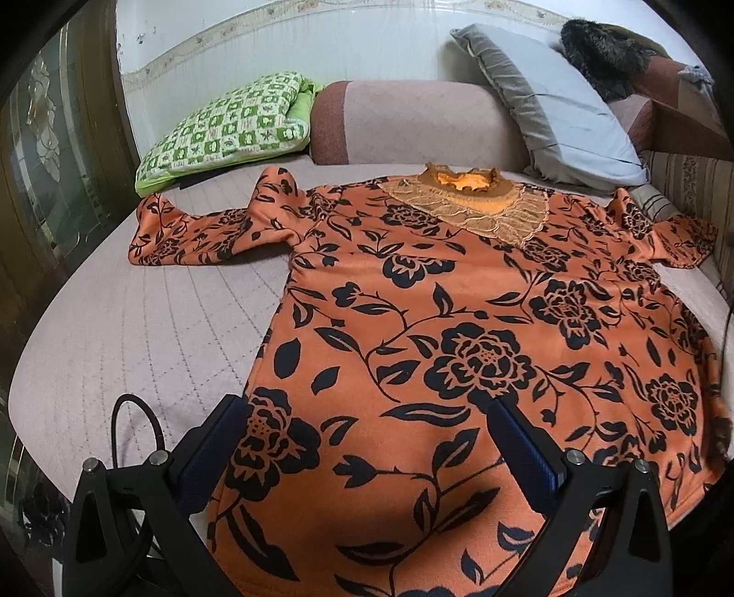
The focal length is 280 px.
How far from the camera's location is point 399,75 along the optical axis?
26.47 inches

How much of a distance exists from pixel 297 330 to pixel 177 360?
11.6 centimetres

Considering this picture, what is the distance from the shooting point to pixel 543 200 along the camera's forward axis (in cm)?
39.9

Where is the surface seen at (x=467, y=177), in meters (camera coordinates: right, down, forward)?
(0.186, -0.245, 0.446)

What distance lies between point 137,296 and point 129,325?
0.195 feet

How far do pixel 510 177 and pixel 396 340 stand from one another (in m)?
0.57

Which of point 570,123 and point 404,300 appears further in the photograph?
point 570,123

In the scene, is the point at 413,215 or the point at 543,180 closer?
the point at 413,215

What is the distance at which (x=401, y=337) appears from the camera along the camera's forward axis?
208mm

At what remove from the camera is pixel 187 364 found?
204 millimetres

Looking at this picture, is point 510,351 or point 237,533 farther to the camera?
point 510,351

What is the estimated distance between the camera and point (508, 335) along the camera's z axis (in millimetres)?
197

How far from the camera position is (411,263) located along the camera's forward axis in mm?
254

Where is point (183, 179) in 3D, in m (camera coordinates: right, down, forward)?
(-0.489, -0.360, 0.587)

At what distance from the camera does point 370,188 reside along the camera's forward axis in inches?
16.78

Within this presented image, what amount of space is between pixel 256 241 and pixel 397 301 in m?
0.17

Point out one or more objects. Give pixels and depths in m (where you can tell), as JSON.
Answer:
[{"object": "pink bolster", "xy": [413, 124], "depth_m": 0.556}, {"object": "lace collar", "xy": [468, 193]}, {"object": "dark glass door", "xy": [51, 161]}, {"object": "pink quilted bed", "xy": [138, 331], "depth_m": 0.236}, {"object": "green checked pillow", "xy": [230, 124], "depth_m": 0.522}, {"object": "grey pillow", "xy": [560, 101]}]

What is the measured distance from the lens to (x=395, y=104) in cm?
54.6
